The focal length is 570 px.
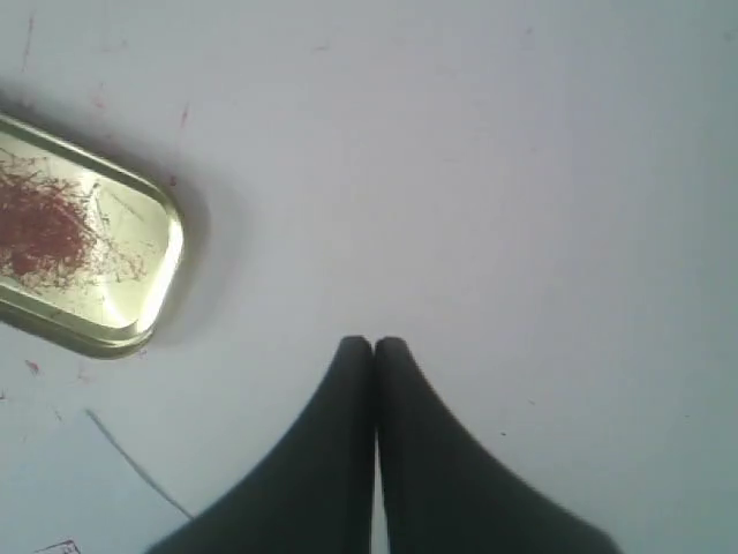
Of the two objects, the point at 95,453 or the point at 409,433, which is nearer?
the point at 409,433

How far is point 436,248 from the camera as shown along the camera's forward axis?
24.1cm

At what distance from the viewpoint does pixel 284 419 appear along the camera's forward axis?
10.44 inches

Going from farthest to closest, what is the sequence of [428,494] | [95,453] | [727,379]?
[95,453] > [727,379] > [428,494]

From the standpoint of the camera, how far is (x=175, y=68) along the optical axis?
0.753 feet

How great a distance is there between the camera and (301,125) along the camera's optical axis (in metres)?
0.232

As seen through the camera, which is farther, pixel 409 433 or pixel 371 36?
pixel 371 36

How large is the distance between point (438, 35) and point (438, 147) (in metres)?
0.043

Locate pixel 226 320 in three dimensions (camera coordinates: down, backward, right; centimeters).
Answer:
(3.0, -25.5, -6.3)

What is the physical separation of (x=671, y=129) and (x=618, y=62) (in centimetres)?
3.4

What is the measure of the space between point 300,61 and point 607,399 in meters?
0.195

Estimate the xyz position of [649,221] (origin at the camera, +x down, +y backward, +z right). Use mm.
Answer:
(-13, -233, 115)

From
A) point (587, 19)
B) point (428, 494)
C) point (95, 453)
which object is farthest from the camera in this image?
point (95, 453)

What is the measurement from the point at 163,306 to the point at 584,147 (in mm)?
191

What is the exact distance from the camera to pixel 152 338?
26.0 centimetres

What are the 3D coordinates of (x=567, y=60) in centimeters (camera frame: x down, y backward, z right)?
(-7.4, -22.1, 7.7)

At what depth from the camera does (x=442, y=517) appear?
6.1 centimetres

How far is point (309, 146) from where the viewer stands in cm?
23.4

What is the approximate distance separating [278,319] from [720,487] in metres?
0.213

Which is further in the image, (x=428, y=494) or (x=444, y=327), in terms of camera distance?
(x=444, y=327)

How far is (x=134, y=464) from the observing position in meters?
0.276

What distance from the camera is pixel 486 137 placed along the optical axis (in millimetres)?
229

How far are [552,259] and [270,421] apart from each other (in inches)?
5.79
